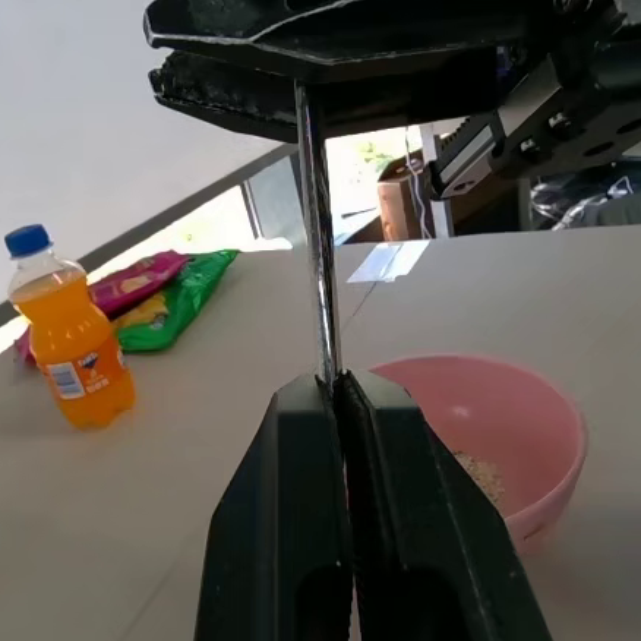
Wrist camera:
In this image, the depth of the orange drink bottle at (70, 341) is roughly 0.429 meters.
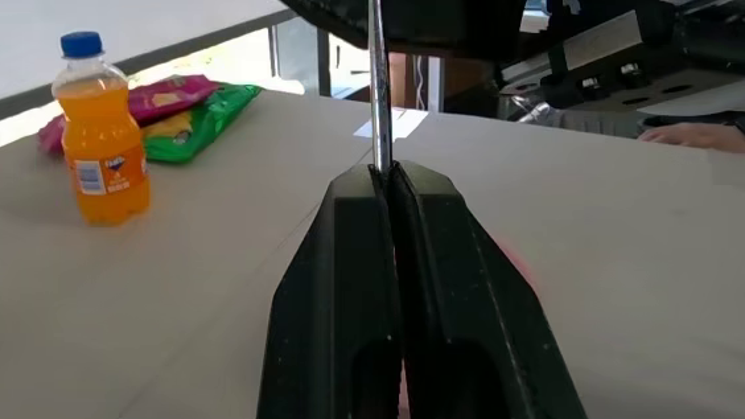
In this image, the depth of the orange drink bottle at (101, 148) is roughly 0.420 meters.
